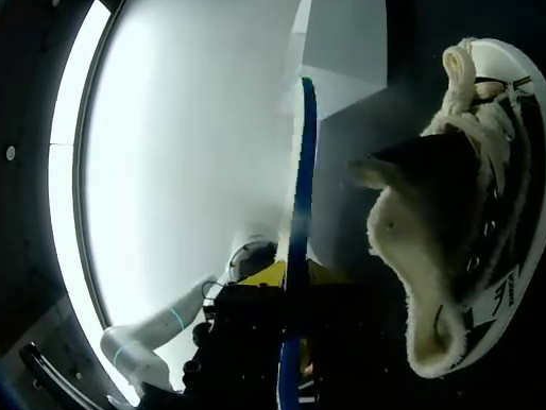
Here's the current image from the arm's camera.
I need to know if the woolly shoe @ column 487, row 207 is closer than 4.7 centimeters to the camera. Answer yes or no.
no
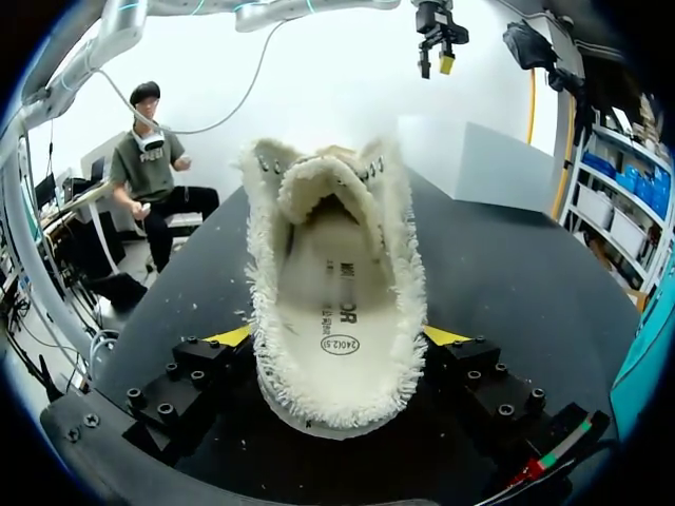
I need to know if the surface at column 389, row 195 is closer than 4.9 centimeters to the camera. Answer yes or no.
no
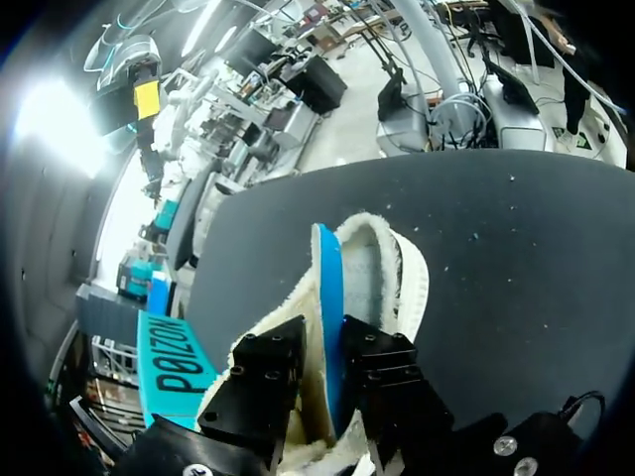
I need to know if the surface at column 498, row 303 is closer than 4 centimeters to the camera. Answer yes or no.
no
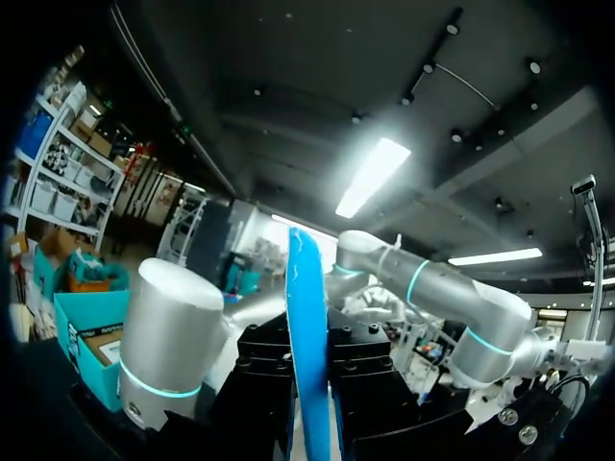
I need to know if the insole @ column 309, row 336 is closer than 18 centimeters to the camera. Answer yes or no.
yes
